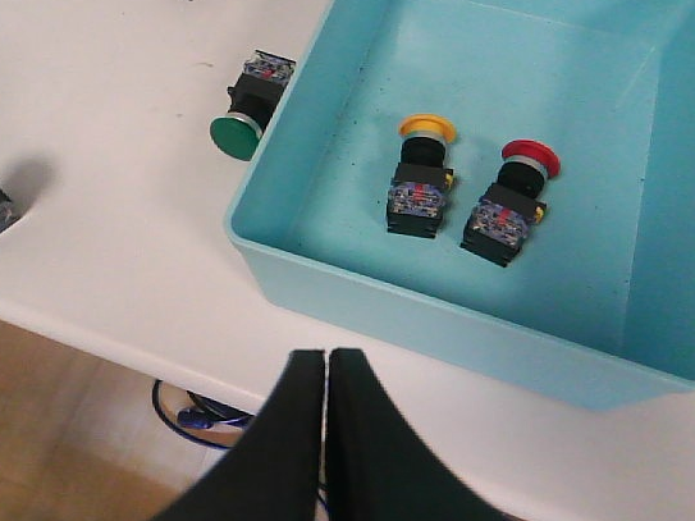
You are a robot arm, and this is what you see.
> Estimate the camera's range to pixel column 73, row 488. Answer in centimeters.
Roughly 106.3cm
> Check whether pixel column 128, row 464 lies at a greater depth than pixel column 223, row 115. Return a boolean.
True
> what is distance of pixel column 338, row 86 to the camera
Answer in centimeters.
Roughly 43.2cm
> Estimate the camera's range to pixel column 510, row 127. Answer in centimeters.
Roughly 45.8cm
> Depth of pixel column 158, row 177 from the viewer, in centimeters?
Roughly 43.7cm
> I'm checking: pixel column 652, row 108 further than 25cm from the camera? Return a boolean.
True
